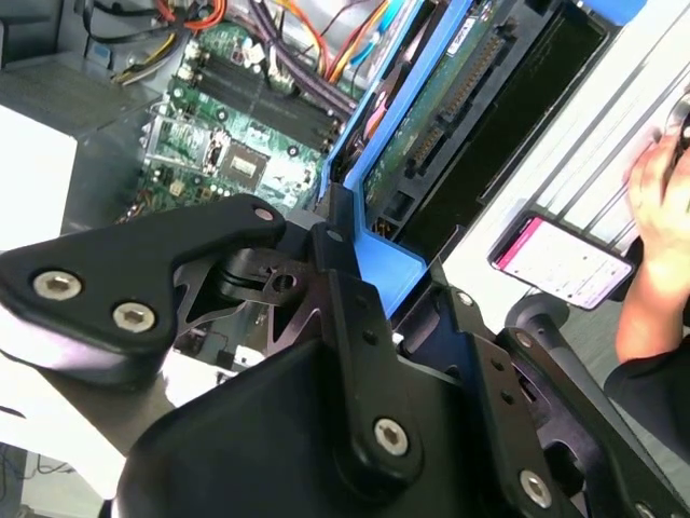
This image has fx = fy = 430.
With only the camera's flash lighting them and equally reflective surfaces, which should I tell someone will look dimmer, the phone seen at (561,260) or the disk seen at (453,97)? the phone
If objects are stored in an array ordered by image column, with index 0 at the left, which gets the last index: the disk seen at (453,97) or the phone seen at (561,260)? the phone
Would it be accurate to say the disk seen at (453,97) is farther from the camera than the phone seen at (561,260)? no
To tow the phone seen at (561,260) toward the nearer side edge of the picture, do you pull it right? yes
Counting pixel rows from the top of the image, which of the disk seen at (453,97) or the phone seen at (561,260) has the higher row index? the phone
